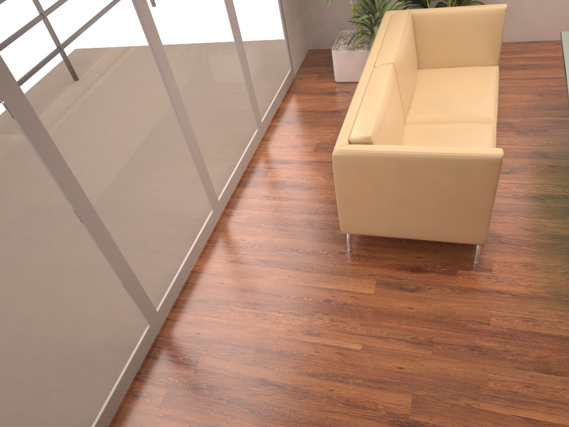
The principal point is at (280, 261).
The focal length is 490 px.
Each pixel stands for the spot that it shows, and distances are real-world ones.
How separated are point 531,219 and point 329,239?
1.29 m

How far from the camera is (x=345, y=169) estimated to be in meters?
2.73

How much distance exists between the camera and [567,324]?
2606mm

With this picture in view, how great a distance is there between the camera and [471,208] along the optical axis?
105 inches

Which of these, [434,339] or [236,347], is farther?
[236,347]

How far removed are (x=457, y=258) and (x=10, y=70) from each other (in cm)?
253

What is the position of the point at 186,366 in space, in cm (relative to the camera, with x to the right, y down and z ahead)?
(-55, 61, 286)

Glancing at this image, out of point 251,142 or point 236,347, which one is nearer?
point 236,347

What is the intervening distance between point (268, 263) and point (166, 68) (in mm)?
1351

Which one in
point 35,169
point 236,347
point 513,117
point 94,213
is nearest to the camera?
point 35,169

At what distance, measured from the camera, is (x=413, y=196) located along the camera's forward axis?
2728 millimetres

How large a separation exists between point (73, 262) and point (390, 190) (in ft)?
5.57

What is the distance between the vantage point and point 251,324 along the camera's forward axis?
2.97m

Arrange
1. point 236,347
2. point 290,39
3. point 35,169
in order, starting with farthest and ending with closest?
point 290,39
point 236,347
point 35,169

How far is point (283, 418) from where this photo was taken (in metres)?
2.54

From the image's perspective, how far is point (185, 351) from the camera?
9.61ft

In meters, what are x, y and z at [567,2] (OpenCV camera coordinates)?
(2.50, -2.26, 4.28)

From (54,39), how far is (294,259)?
1843 millimetres

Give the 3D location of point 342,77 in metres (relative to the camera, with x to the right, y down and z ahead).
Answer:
(0.59, -1.75, 4.67)

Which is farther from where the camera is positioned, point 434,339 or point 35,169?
point 434,339

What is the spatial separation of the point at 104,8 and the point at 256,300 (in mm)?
1774

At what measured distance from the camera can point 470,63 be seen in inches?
147

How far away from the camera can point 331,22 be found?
16.4 ft
